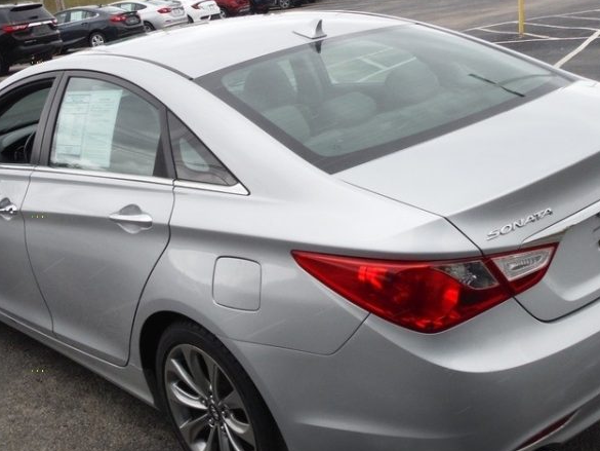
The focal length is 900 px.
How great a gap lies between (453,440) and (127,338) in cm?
143

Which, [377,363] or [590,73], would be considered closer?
[377,363]

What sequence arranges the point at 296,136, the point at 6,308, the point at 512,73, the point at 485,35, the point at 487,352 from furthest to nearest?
the point at 485,35, the point at 6,308, the point at 512,73, the point at 296,136, the point at 487,352

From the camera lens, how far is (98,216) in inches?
135

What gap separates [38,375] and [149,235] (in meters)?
1.73

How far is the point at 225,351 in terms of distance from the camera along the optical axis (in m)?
2.89

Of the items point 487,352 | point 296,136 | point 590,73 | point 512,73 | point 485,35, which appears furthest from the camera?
point 485,35

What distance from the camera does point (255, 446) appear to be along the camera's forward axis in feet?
9.66

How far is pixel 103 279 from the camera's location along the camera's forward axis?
11.3ft

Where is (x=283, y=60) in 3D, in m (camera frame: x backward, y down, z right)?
(-3.51, -0.64, -0.06)

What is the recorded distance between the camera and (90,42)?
2950 centimetres

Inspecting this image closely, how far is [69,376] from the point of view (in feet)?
14.8

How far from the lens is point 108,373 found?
3.71 m

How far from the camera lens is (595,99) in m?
3.35

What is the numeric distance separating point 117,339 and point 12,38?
2182cm

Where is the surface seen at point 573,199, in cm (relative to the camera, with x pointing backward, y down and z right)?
(-268, -8, 82)

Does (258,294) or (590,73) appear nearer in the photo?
(258,294)

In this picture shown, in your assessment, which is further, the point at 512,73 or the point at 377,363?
the point at 512,73

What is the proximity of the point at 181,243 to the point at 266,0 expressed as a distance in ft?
129

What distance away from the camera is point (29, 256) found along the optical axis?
3961 millimetres

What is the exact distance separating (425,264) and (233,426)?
1.02 metres

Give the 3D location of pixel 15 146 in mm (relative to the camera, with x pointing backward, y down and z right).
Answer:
(-4500, -390, -1405)

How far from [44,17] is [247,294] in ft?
76.5
